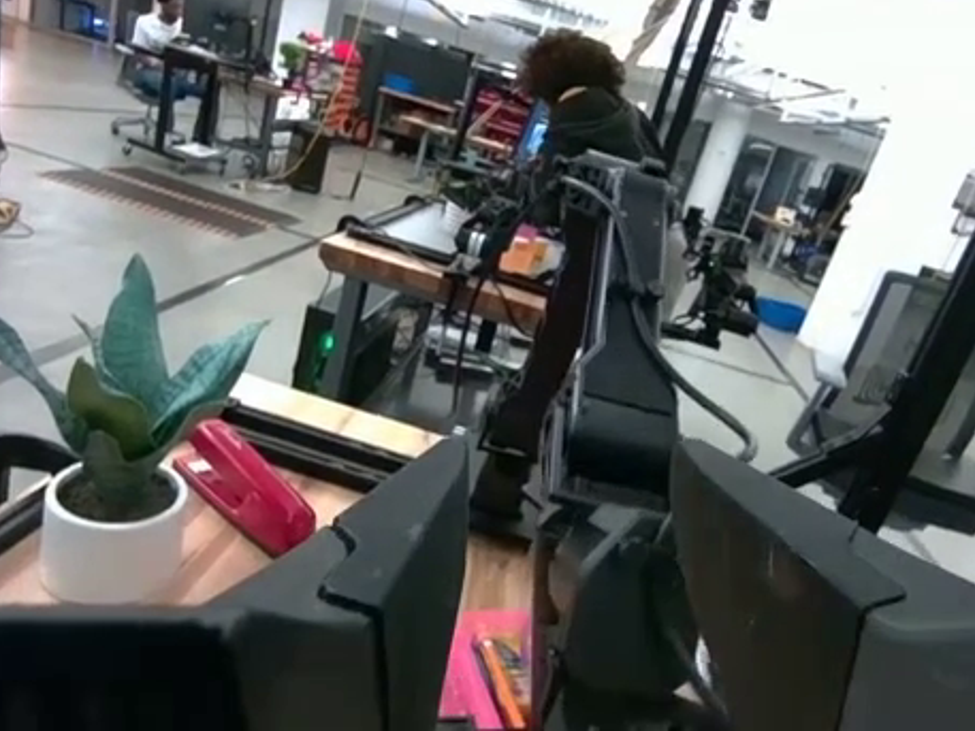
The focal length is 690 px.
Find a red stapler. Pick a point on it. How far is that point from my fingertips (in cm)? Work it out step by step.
Where the fingertips would meet: at (582, 473), depth ~ 11.0 cm
Red stapler: at (227, 472), depth ~ 65.9 cm
Forward = object depth - fingertip depth = 65.9 - 11.0 = 54.9 cm
Right of the fingertips ~ -28.9 cm
Down from the fingertips ~ 9.5 cm
Straight-line distance = sqrt(forward**2 + right**2 + down**2) = sqrt(54.9**2 + (-28.9)**2 + 9.5**2) = 62.8 cm
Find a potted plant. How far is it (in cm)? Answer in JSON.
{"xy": [126, 410], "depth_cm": 47.4}
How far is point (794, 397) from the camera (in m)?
4.428
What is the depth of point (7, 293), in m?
2.849
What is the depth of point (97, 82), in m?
5.646
